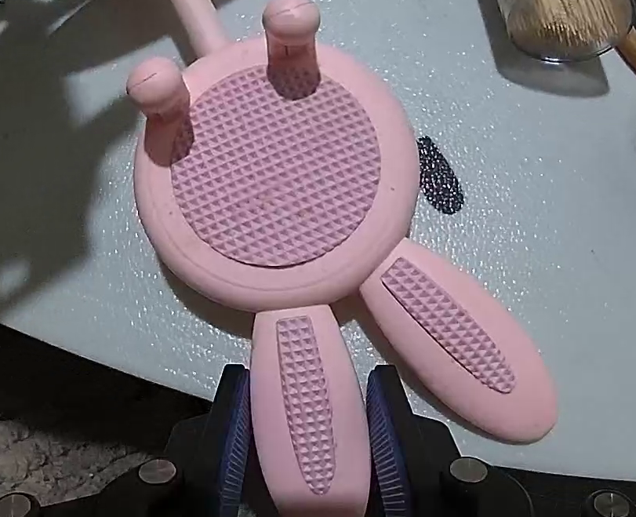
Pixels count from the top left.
Tell me how far into the scene the desk at 581,331 sits, measured from the camera. Use centimetres. Answer in a sentence. -> Its depth is about 13.8 cm.
The pink rabbit stand at 275,166 is how far from the spot at 551,407? Use centimetres. Tell me briefly. -> Roughly 10.2 cm in a straight line.
Find the depth of the pink rabbit stand at 275,166. Use centimetres. Tell me briefly. -> Around 12.2 cm.
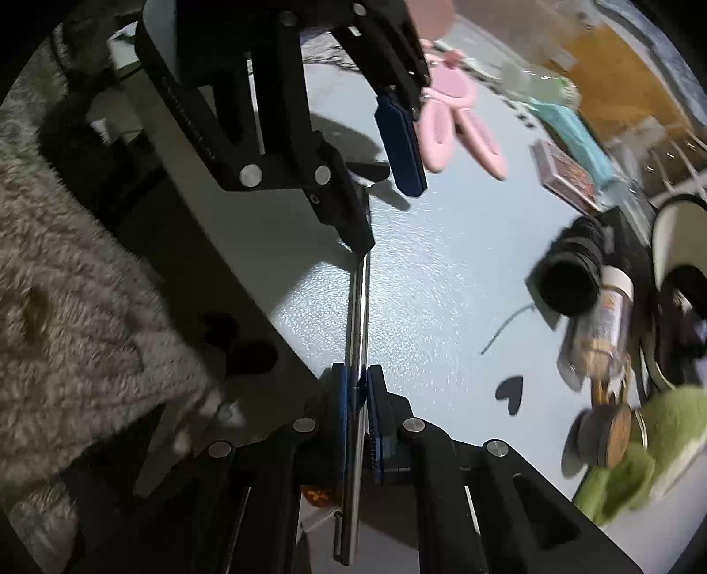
Tell me how far into the scene the spot at 382,476 sits, measured from the camera. Use centimetres. Answer in a sentence. -> Its depth is about 6.6 cm.
The spot at 382,476 is how far from the spot at 552,453? Use centimetres. Tell me briefly. -> Roughly 28.9 cm in a straight line.
Find the depth of the spot at 408,365. Use centimetres. Tell me briefly. -> Around 19.5 cm.
